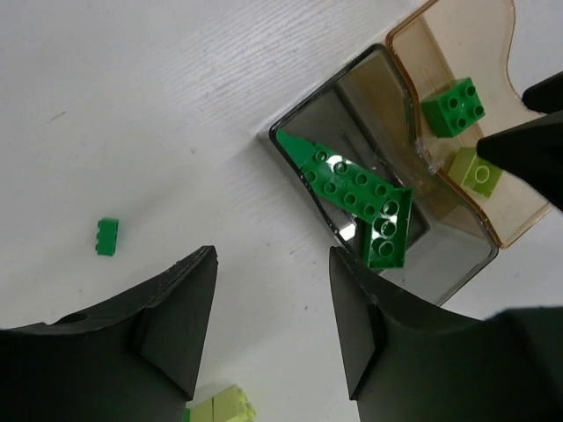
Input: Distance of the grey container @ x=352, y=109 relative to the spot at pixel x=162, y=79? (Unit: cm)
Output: 13.2 cm
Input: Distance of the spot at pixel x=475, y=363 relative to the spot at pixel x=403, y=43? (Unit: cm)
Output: 26.2 cm
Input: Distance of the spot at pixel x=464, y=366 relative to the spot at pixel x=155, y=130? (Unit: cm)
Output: 22.1 cm
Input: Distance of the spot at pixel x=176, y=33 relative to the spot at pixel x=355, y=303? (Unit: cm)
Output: 20.3 cm
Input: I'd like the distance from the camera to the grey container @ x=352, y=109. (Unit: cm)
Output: 25.0 cm
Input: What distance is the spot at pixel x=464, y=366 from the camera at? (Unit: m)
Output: 0.043 m
